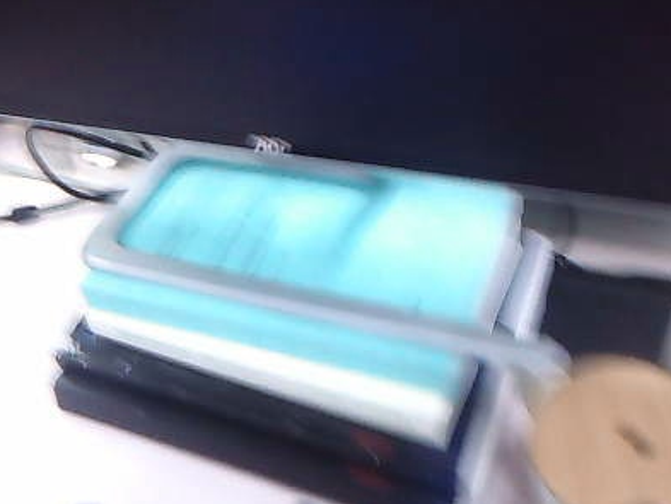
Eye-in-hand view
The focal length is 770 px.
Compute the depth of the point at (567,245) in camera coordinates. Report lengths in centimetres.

Around 62.9 cm.

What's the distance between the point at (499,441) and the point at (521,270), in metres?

Around 0.111 m.

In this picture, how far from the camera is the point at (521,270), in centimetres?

Around 53.0 cm.

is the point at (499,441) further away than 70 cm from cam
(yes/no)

No.

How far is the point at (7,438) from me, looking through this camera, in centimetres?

Around 53.5 cm.

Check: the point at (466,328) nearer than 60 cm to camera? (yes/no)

Yes.

